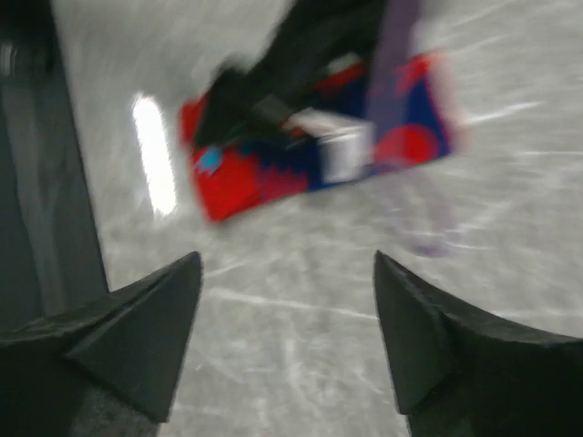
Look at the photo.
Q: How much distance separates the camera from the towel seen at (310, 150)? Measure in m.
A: Estimated at 0.408 meters.
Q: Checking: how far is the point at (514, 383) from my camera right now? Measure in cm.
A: Close to 5.3 centimeters.
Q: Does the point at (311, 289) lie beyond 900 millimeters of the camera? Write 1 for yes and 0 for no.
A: 0
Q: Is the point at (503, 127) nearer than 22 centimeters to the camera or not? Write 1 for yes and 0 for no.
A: 0
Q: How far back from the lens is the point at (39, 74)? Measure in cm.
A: Around 38.1 centimeters.
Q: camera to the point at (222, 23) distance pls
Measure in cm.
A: Estimated at 41.3 centimeters.
